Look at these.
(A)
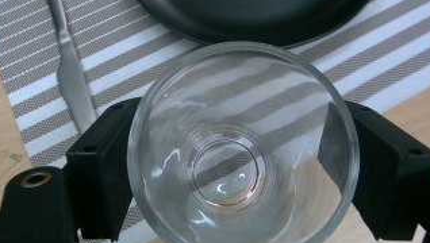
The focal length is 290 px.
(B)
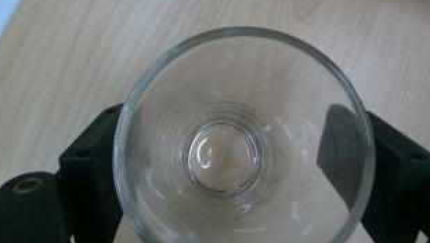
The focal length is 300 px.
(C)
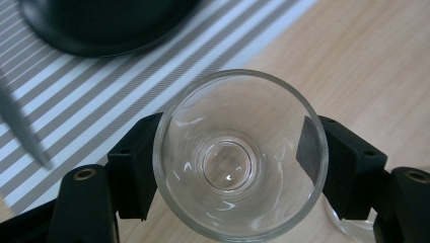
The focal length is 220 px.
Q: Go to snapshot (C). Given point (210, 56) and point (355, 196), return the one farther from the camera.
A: point (210, 56)
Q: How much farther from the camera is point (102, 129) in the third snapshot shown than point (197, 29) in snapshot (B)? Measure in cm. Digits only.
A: 3.0
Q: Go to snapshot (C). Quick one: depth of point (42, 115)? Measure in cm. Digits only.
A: 22.8
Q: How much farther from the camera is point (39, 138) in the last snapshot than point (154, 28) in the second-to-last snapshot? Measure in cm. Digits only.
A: 3.2
